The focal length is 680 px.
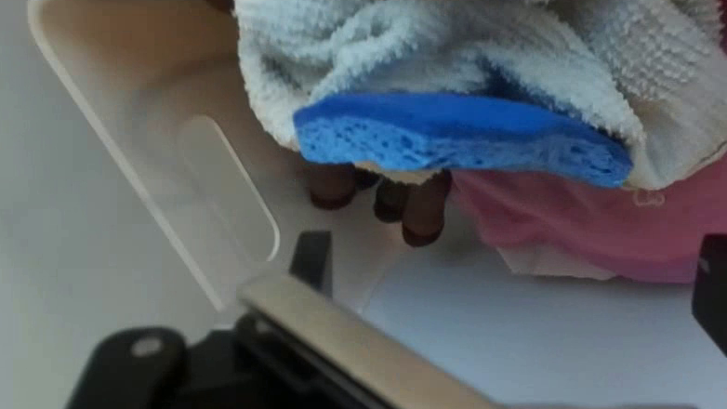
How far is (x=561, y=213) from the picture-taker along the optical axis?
356mm

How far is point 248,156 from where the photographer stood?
1.395ft

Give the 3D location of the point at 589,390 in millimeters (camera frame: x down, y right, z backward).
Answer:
(98, 120, -364)

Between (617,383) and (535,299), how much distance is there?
7.7 cm

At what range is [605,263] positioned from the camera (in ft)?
1.207

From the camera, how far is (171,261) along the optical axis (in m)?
0.790

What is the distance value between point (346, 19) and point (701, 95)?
117 millimetres

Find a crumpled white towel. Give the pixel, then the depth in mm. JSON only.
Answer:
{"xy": [479, 0], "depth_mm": 199}

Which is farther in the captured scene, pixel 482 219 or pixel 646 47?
pixel 482 219

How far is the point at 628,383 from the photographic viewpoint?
1.166ft

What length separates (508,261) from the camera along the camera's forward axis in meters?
0.426

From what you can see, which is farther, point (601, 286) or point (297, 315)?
point (601, 286)

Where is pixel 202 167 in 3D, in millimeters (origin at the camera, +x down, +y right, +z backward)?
(-22, -93, -397)

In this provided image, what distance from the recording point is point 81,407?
9.3 centimetres

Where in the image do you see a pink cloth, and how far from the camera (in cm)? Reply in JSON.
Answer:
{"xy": [617, 231], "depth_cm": 34.2}

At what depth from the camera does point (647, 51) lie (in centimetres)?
20.4

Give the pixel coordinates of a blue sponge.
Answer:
(464, 138)

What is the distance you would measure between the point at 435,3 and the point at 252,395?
0.131 metres

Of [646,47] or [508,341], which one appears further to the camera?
[508,341]

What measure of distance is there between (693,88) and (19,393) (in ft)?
2.123
